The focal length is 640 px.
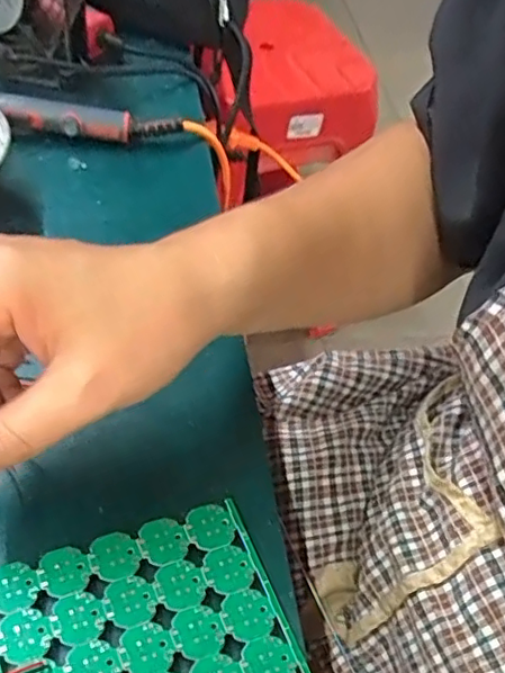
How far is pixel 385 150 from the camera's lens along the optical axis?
37.2 centimetres

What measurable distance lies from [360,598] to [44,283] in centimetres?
23.9

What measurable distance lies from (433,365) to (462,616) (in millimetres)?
202

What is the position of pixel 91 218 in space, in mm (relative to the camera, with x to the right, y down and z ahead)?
(-102, -68, 423)

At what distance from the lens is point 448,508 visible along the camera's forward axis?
31.9cm

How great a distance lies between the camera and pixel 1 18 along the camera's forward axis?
0.480m

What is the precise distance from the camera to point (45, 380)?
0.735 ft

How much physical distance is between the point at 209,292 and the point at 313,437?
0.178 meters

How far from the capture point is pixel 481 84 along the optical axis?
307 millimetres

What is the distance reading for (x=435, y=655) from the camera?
290 millimetres

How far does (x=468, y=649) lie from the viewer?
0.279m

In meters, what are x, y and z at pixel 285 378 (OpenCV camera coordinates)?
(0.022, 0.035, 0.466)

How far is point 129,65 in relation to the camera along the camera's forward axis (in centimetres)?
51.8

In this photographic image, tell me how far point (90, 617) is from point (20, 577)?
0.113 ft

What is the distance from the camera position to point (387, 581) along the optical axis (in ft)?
1.071

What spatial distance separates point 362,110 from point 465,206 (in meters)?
0.840

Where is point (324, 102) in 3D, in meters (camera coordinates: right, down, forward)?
(0.099, -0.320, 1.067)
